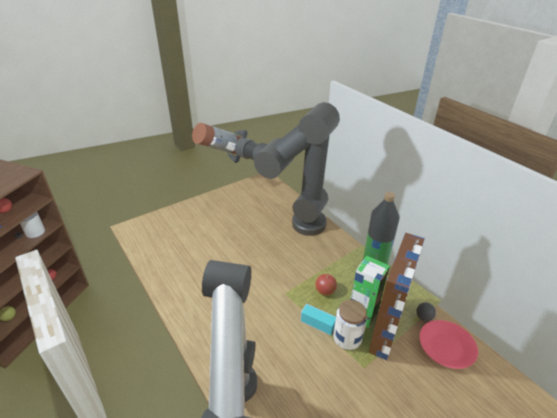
Tell me which of the surface at (451,112) and the box @ (370,285) is more distant from the lens. Tell me briefly. -> The surface at (451,112) lies farther out.
Say which is more distant from the camera: the ball @ (426,311) or the bottle @ (215,138). Tell me briefly. -> The bottle is further.
Which is at less depth: the surface at (122,380) or the surface at (379,253)? Tell me briefly. -> The surface at (379,253) is nearer.
Depth check: is the surface at (391,339) in front of the surface at (404,317) from the camera's point of view? -> yes
How far back from the lens is the jar @ (350,324) in centimeters? Tell me briefly. -> It's 107.8 centimeters away.
Estimate the camera's range to the surface at (370,350). Measure in centimeters. Tell me briefly. -> Somewhere near 112.7 centimeters.
I'm wondering how far the bottle @ (215,138) is from the jar @ (350,324). Measure in centimeters. Tell me briefly. -> Just about 78.6 centimeters.
